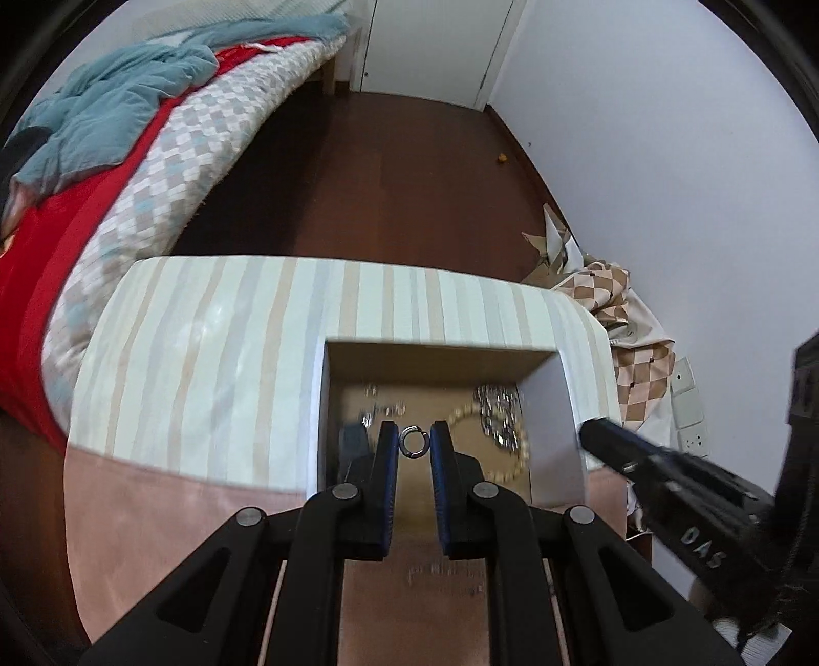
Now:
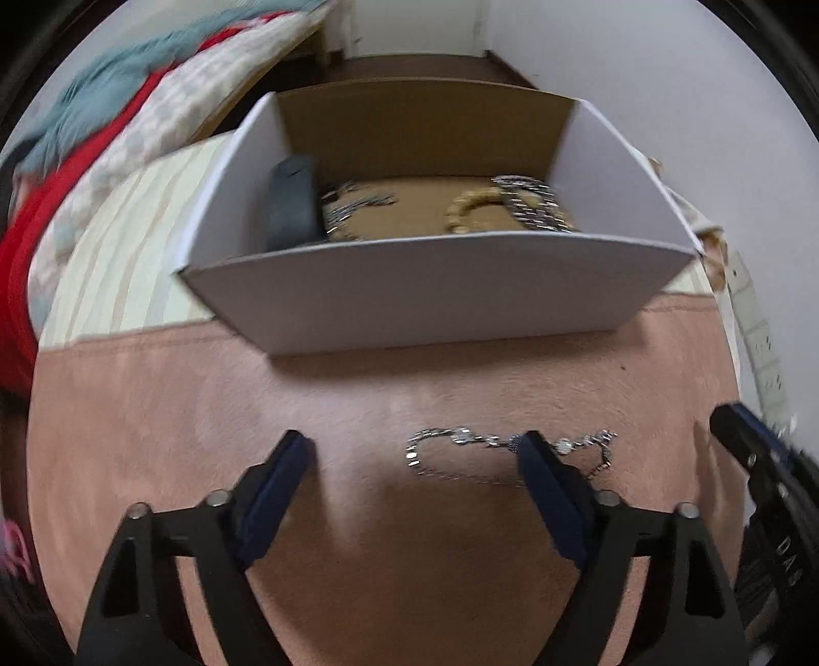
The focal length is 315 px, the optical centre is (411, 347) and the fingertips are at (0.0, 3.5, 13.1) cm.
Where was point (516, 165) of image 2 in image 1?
[497, 375]
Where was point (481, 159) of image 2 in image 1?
[471, 372]
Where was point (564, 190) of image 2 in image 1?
[527, 403]
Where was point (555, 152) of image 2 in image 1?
[527, 374]
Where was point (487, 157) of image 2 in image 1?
[476, 371]
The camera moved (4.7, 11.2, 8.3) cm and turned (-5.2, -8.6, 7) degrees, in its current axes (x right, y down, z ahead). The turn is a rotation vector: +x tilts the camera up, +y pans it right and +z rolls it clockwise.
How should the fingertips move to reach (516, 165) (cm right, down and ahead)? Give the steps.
Same point in image 1: (497, 375)
Lens distortion: too large to triangulate
Estimated depth ≈ 17.1 cm
Right of the camera ≈ 6.8 cm
Down from the camera ≈ -11.8 cm
From the fingertips = (right, down, depth) − fingertips = (6.8, -11.8, 17.1) − (0.0, 3.5, 13.1) = (6.8, -15.3, 4.0) cm
Between the fingers? no
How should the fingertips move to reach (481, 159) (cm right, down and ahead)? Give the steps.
Same point in image 1: (471, 372)
Lens distortion: too large to triangulate
Estimated depth ≈ 16.8 cm
Right of the camera ≈ 4.4 cm
Down from the camera ≈ -11.7 cm
From the fingertips = (right, down, depth) − fingertips = (4.4, -11.7, 16.8) − (0.0, 3.5, 13.1) = (4.4, -15.2, 3.7) cm
Between the fingers? no
